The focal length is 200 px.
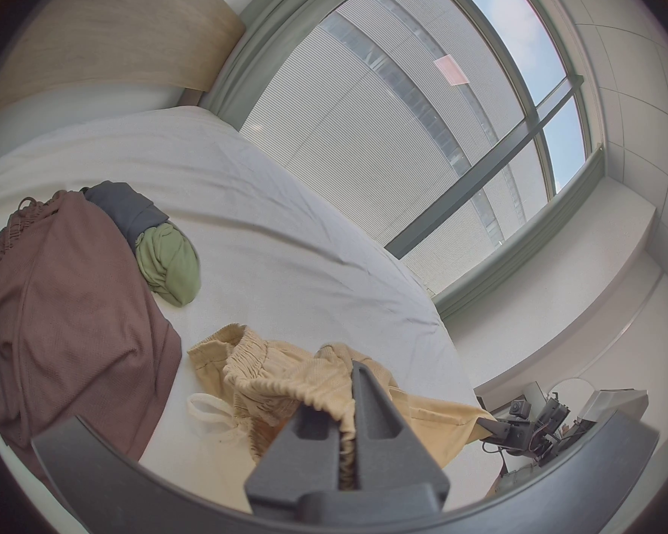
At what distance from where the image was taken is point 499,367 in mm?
1319

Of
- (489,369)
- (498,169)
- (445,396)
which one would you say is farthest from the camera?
(489,369)

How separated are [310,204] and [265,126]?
2.204ft

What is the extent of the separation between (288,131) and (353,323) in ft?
3.86

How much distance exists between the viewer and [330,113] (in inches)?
39.16

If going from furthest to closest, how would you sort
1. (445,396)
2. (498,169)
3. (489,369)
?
1. (489,369)
2. (498,169)
3. (445,396)

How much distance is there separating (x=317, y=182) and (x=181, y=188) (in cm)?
99.9

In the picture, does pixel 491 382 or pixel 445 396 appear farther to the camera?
pixel 491 382

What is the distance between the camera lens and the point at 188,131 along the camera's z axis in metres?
0.51

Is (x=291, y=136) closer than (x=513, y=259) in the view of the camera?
Yes

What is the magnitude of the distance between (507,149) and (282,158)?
160.3 centimetres

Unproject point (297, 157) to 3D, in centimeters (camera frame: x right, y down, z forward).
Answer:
(-24.5, -70.8, 114.9)

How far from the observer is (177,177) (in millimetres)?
369

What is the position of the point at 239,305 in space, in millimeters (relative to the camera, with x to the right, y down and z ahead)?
(-165, 68, 319)

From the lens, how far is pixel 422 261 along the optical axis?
5.248 ft

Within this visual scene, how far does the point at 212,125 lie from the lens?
0.67 m

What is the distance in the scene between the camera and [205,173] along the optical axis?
1.508 feet

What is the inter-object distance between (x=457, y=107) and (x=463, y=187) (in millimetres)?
589

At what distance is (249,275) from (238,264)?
1.18 inches

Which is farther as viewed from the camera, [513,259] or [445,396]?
[513,259]

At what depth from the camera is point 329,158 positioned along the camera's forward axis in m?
1.16

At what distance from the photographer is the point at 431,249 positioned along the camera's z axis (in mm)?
1538

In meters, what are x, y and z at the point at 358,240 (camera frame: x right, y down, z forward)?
(0.132, -0.143, 1.040)
